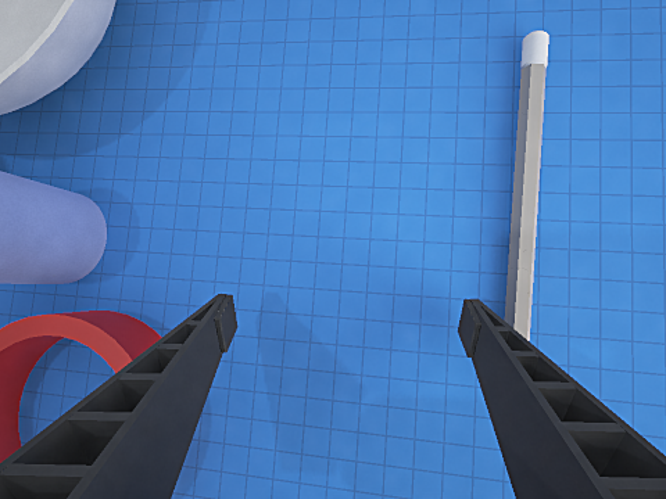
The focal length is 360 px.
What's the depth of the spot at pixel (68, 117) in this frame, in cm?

18.1

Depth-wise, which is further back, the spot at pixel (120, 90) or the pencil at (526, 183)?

spot at pixel (120, 90)

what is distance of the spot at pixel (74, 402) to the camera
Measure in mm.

165

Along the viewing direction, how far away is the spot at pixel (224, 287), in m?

0.158

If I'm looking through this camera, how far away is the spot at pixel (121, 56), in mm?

179

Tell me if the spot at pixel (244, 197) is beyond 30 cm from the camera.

no

